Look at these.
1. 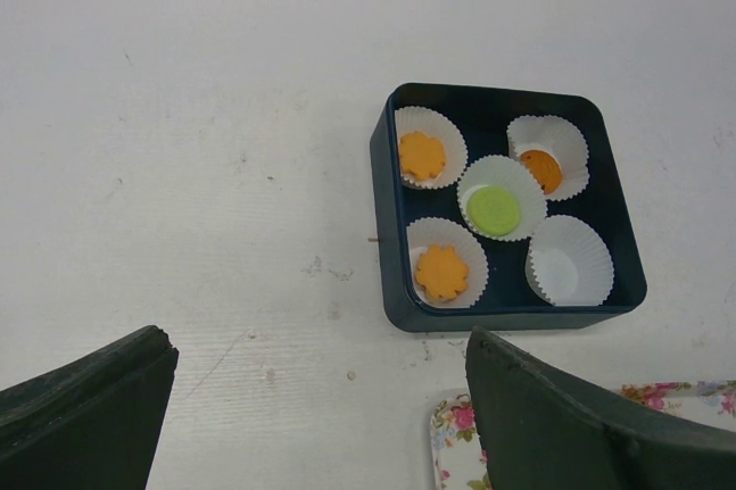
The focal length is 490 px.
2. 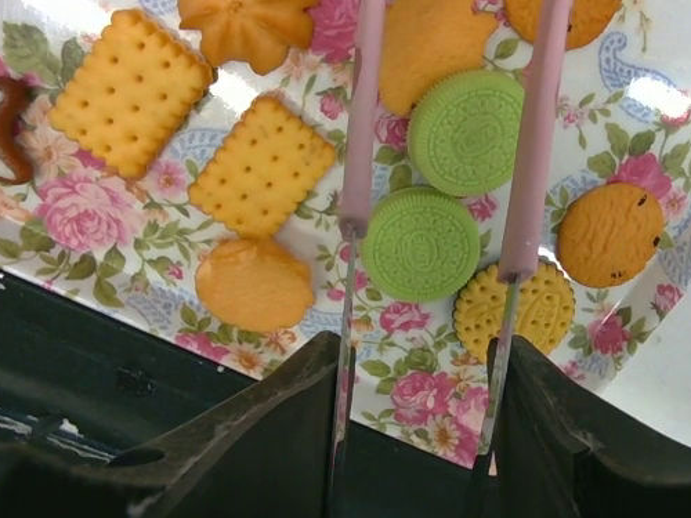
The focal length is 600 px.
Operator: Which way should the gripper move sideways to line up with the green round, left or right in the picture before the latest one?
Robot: right
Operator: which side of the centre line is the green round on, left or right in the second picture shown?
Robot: right
